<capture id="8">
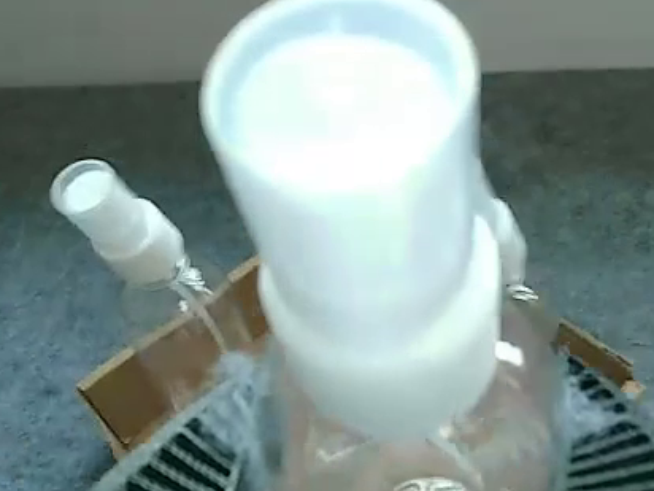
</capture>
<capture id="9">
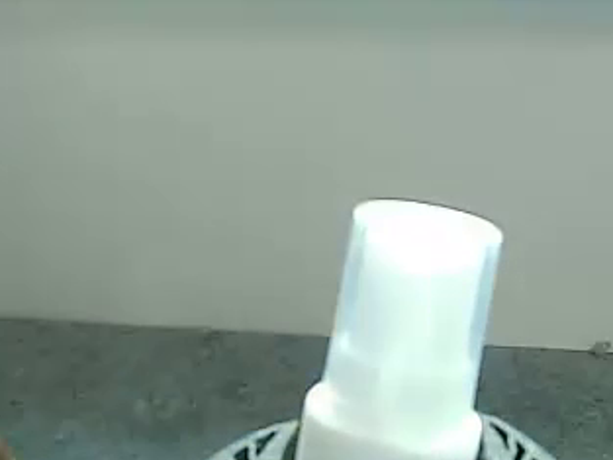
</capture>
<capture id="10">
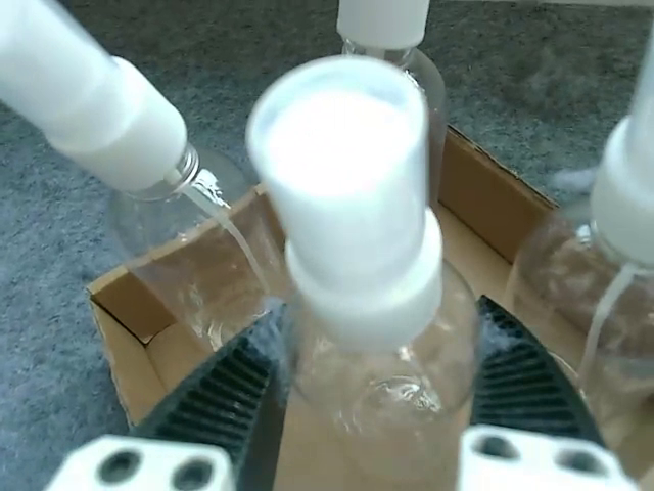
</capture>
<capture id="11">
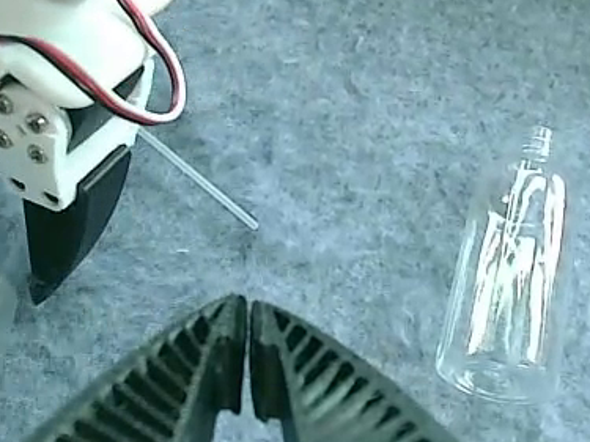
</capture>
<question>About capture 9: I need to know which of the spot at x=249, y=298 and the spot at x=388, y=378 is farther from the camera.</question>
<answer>The spot at x=249, y=298</answer>
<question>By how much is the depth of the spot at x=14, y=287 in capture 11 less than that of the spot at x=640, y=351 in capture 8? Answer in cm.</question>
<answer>6.4 cm</answer>
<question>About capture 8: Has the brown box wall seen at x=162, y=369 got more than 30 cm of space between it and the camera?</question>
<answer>No</answer>
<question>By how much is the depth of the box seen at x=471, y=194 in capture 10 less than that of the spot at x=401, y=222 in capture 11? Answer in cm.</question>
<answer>9.1 cm</answer>
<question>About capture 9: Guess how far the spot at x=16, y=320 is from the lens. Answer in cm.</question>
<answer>65.5 cm</answer>
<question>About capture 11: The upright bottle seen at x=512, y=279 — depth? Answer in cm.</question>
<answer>29.0 cm</answer>
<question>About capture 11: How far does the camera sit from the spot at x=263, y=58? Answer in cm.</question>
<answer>30.3 cm</answer>
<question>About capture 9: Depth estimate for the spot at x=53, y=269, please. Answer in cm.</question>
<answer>63.2 cm</answer>
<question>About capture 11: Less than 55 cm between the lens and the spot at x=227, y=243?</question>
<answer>Yes</answer>
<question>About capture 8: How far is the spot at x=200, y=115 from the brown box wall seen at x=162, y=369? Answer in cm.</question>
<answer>26.0 cm</answer>
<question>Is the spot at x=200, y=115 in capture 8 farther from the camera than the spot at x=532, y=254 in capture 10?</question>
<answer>Yes</answer>
